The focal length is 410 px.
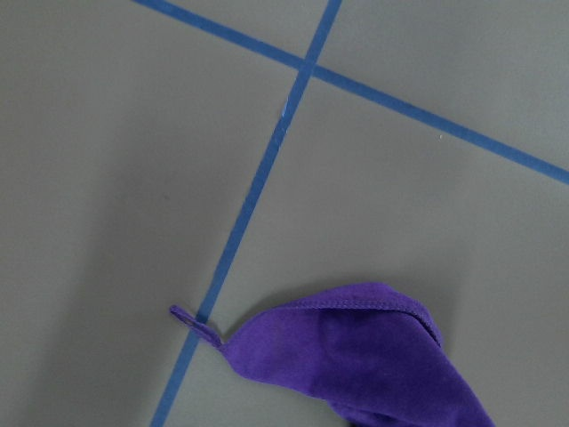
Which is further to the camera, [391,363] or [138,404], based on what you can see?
[138,404]

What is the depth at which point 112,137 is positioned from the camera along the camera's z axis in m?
0.320

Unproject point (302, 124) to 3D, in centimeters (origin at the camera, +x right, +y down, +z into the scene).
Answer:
(1.4, -7.0, 32.7)

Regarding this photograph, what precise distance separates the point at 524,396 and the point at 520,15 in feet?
1.025

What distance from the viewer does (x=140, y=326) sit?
1.059 ft

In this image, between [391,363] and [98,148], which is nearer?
[391,363]

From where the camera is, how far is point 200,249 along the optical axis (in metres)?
0.324

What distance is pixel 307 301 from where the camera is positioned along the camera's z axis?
0.310 metres

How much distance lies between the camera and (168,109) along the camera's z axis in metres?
0.322

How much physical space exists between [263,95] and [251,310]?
0.170 meters

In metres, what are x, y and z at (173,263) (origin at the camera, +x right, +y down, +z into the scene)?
(-0.088, 0.041, 0.323)

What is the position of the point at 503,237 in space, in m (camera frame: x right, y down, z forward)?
(0.178, 0.021, 0.335)

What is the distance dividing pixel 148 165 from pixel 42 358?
0.171m

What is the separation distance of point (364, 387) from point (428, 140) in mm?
195

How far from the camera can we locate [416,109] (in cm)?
33.0

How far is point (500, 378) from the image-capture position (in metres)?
0.336

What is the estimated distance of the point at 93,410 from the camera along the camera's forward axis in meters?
0.322

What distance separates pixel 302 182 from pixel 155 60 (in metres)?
0.150

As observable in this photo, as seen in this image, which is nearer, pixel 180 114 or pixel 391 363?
pixel 391 363

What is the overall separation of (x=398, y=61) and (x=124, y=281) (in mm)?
279

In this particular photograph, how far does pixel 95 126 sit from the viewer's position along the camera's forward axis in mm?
320
